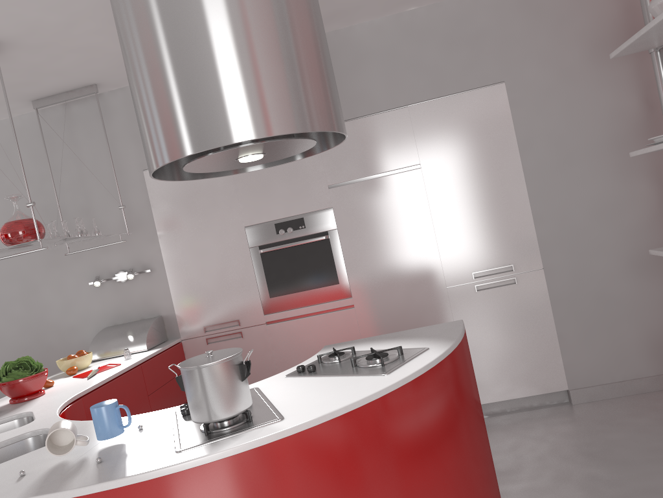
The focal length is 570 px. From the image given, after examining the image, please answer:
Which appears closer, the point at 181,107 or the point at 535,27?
the point at 181,107

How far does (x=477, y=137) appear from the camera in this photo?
355 cm

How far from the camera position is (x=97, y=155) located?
12.7ft

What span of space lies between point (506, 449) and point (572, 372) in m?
0.75

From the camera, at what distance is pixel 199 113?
1558 mm

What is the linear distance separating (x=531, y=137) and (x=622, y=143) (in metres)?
0.53

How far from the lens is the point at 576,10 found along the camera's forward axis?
3.43m

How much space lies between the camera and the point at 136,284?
3.90m

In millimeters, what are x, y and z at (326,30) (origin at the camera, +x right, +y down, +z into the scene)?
(-30, -1368, 3594)

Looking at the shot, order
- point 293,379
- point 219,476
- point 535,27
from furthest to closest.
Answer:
point 535,27 → point 293,379 → point 219,476

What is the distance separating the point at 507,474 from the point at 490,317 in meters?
1.03

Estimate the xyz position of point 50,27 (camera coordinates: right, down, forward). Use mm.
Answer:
(-1341, -1057, 2744)

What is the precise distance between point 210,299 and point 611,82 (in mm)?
2850

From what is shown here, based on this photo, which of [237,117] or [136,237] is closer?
[237,117]

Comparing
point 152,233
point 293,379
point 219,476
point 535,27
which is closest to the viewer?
point 219,476

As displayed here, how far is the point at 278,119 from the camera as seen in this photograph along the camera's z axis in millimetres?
1575

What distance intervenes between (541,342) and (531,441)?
66 cm

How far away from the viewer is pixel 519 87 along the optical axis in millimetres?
3501

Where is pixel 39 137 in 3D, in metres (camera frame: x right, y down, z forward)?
(-2.00, -0.76, 3.93)

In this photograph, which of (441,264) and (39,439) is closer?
(39,439)

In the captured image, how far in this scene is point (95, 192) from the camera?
3.90 m

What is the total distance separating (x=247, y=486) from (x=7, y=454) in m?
1.13

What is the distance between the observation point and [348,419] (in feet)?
5.26
